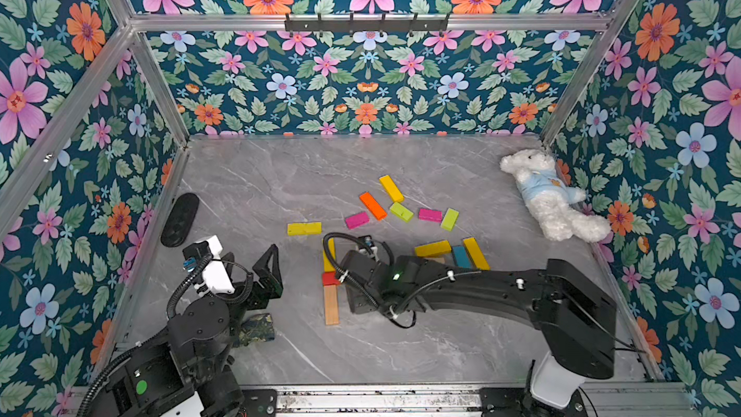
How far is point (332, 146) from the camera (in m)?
1.221
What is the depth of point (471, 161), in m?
1.165
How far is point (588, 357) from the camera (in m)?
0.443
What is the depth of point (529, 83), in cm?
111.5
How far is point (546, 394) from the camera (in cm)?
61.5
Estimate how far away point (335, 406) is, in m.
0.767
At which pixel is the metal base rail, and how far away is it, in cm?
(629, 408), 76.7 cm
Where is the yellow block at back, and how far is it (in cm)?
(390, 186), 109.4 cm
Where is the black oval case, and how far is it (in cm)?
(181, 216), 100.8 cm
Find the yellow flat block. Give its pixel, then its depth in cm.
(314, 228), 101.4 cm
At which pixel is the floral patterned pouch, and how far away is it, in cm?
(263, 327), 83.4 cm
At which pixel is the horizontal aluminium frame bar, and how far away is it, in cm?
(135, 22), 94.7 cm
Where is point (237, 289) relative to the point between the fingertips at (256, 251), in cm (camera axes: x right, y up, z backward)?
-0.5, -3.7, 10.1
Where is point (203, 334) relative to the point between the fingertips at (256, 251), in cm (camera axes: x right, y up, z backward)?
-1.4, -5.6, 21.6
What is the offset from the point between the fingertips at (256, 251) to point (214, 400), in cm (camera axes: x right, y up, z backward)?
-6.2, -24.2, 4.0
